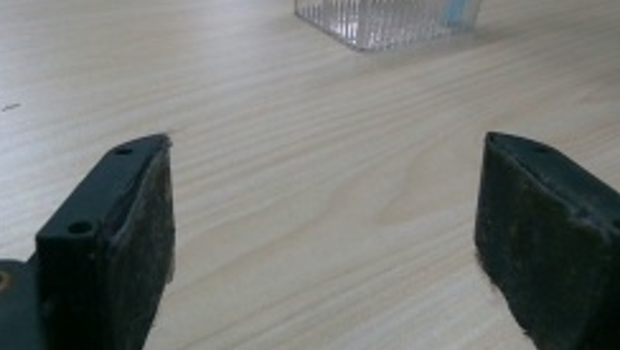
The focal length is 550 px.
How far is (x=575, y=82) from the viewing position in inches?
12.23

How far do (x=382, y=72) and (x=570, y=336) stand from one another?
0.24 metres

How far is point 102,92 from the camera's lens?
0.26 metres

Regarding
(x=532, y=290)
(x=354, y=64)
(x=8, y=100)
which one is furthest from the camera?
(x=354, y=64)

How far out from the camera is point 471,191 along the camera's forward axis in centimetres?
22.1

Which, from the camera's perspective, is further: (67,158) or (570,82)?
(570,82)

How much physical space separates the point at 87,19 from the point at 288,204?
21.9cm

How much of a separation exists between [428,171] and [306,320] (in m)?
0.10

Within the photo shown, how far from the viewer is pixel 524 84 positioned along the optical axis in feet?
1.00

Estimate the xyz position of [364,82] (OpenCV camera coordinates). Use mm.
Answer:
(29, -50, 293)

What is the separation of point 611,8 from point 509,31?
0.361 feet

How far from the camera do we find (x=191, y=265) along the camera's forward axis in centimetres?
17.5

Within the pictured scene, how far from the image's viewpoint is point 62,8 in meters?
0.35

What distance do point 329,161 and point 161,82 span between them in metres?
0.10

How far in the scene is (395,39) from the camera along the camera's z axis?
327 millimetres

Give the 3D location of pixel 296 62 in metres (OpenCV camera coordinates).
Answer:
(-0.008, -0.064, 0.308)

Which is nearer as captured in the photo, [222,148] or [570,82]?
[222,148]

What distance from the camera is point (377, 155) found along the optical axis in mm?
235

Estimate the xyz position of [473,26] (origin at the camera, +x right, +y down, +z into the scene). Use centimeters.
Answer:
(11.1, -10.1, 37.2)

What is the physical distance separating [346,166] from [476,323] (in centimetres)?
8.3

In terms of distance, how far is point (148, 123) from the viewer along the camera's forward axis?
242 mm

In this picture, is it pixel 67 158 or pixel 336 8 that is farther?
pixel 336 8

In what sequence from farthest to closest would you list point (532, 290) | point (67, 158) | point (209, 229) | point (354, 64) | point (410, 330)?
point (354, 64) > point (67, 158) > point (209, 229) > point (410, 330) > point (532, 290)
